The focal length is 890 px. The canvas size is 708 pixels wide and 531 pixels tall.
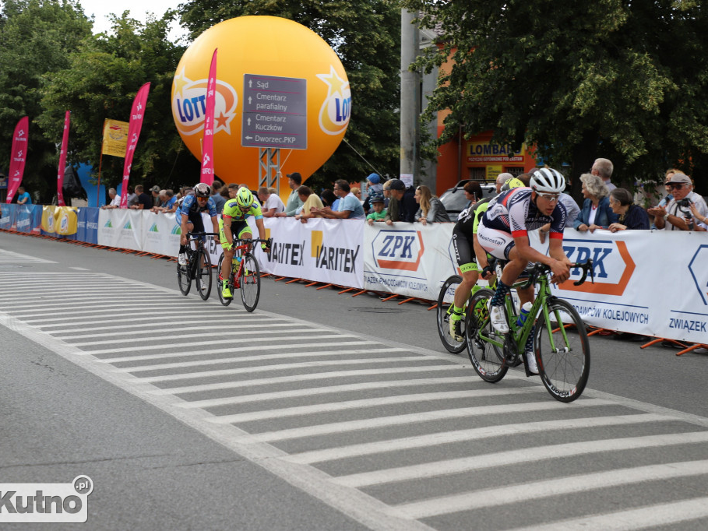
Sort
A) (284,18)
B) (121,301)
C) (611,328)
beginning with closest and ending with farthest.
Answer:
(611,328) < (121,301) < (284,18)

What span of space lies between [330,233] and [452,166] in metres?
27.8

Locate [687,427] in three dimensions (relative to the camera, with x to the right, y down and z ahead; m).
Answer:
(2.32, 1.13, 6.15)

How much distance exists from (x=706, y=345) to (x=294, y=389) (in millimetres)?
4872

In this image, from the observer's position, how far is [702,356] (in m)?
9.36

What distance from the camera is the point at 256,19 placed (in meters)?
27.9

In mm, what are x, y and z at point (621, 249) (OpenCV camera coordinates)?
(3190, -190, 10542)

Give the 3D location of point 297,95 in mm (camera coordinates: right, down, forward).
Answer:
(-1596, -4778, 24917)

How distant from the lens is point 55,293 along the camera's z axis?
1413 cm

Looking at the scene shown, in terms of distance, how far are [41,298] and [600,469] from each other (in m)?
10.4

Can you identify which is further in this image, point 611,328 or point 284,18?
point 284,18

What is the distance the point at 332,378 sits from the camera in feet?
25.1

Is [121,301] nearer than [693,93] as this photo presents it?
Yes

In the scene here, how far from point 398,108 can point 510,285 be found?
36702mm

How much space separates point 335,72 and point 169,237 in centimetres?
889

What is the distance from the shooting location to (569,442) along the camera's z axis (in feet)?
18.4

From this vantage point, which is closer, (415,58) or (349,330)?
(349,330)

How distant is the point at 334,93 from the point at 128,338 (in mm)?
19564

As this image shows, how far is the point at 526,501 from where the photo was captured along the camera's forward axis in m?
4.45

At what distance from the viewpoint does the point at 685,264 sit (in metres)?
9.78

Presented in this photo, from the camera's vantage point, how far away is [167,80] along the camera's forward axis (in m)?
36.3

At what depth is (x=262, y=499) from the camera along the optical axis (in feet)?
14.6

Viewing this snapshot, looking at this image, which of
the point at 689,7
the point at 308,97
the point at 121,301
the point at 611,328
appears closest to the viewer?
the point at 611,328
